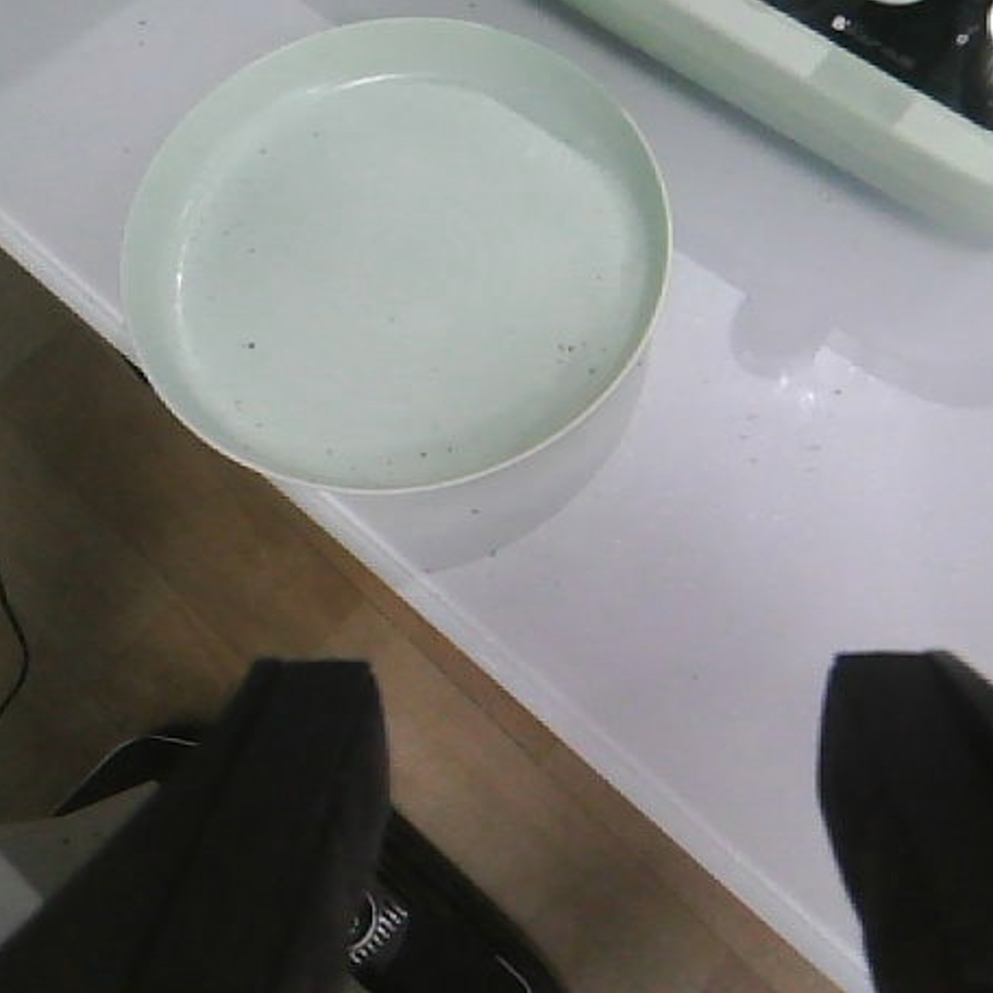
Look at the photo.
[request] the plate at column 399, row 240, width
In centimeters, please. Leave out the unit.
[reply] 18.6
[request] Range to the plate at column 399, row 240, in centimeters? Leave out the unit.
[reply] 38.4
